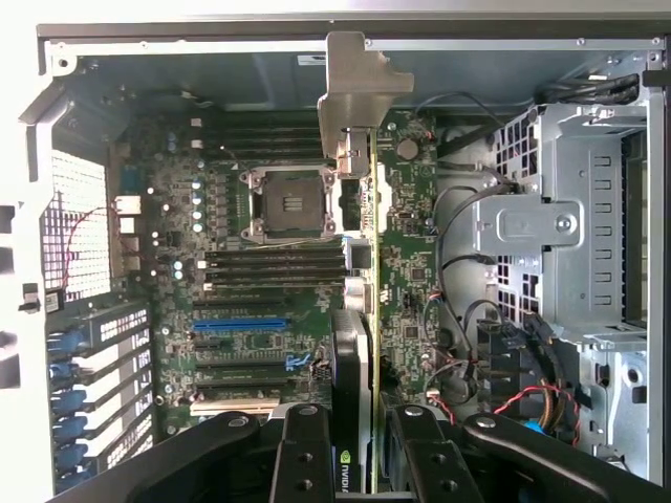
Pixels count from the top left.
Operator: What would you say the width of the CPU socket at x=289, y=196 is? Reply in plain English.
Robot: About 3.1 in across.
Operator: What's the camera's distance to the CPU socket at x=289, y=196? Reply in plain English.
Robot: Approximately 15.9 in.
